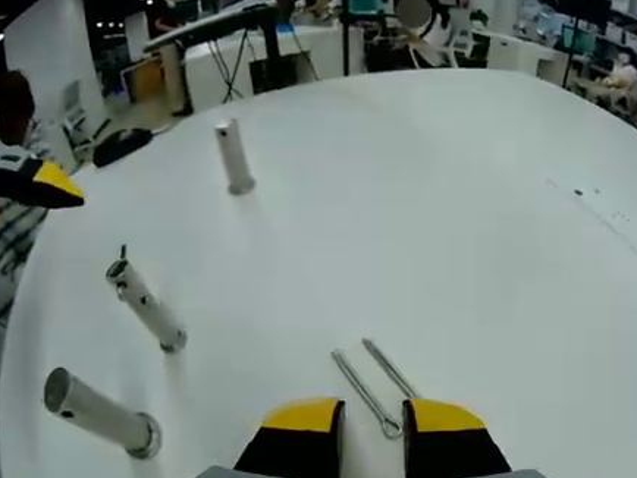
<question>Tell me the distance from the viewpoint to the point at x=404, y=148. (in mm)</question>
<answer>302 mm</answer>
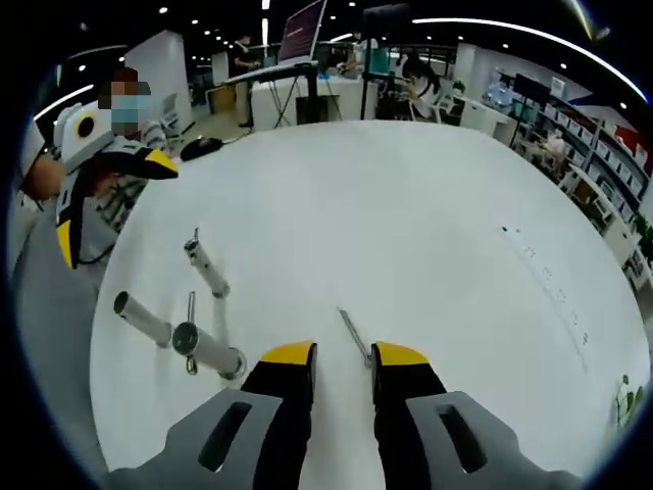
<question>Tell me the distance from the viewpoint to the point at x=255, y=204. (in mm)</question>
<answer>261 mm</answer>
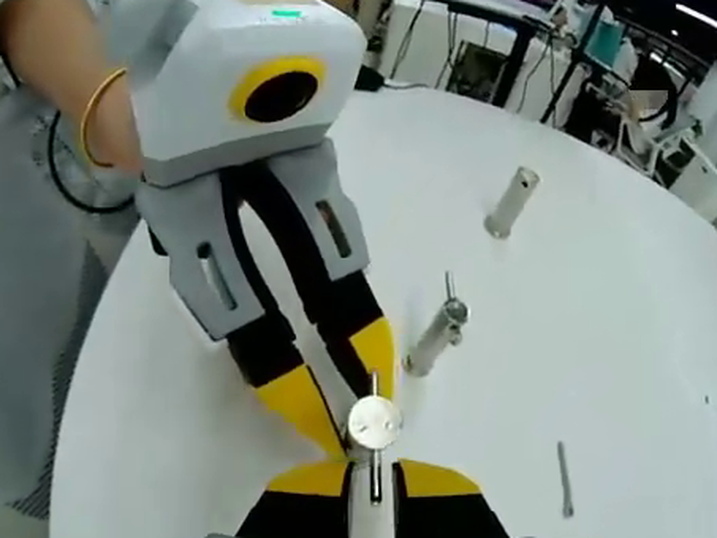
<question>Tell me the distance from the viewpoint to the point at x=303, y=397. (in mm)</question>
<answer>119 mm</answer>
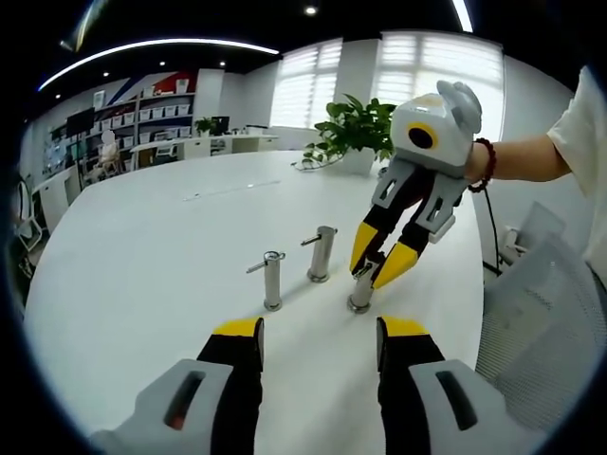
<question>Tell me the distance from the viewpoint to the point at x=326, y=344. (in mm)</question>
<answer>159 mm</answer>
